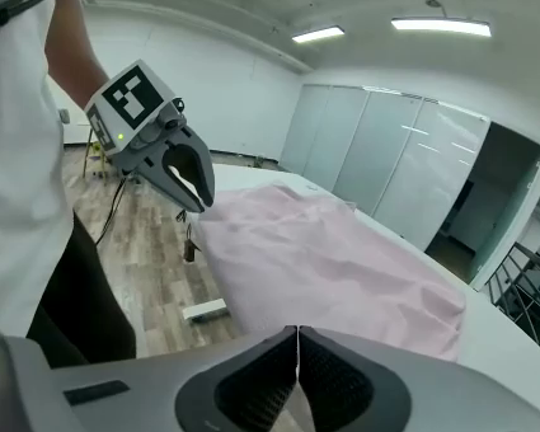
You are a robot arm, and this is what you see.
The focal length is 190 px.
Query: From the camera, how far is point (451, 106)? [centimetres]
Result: 197.2 cm
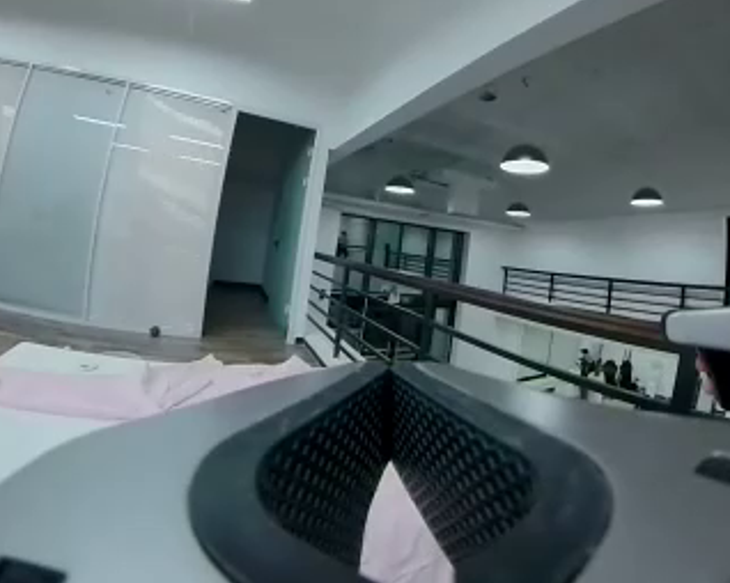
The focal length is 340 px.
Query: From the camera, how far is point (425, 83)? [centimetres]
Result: 186.1 cm
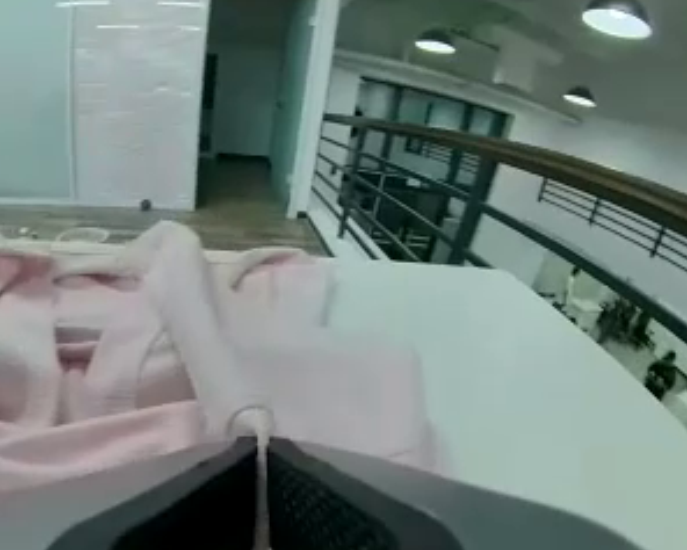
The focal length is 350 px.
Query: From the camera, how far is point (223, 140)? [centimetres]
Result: 540.8 cm
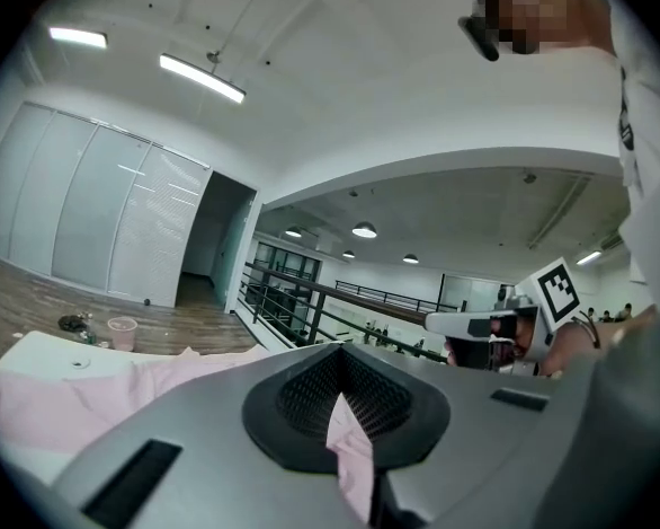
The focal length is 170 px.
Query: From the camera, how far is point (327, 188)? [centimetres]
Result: 201.1 cm
